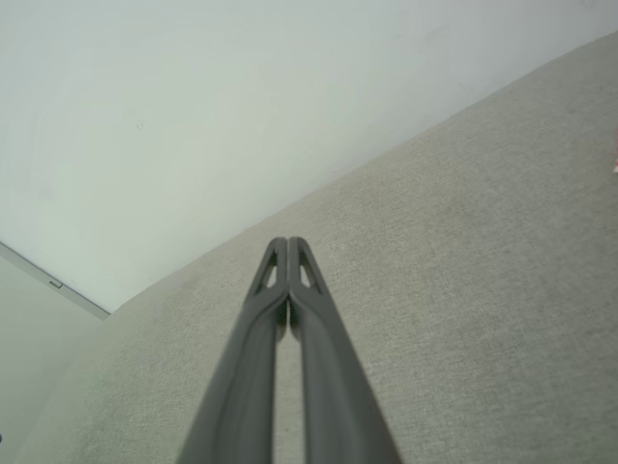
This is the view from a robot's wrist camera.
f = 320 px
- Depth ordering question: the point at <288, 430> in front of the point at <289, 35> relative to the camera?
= yes
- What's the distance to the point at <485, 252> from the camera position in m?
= 0.241
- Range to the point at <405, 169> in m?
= 0.386
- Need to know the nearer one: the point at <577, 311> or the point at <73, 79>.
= point at <577, 311>
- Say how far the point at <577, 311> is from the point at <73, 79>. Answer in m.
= 0.815
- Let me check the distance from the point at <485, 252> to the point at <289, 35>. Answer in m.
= 0.484
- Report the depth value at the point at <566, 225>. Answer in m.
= 0.222
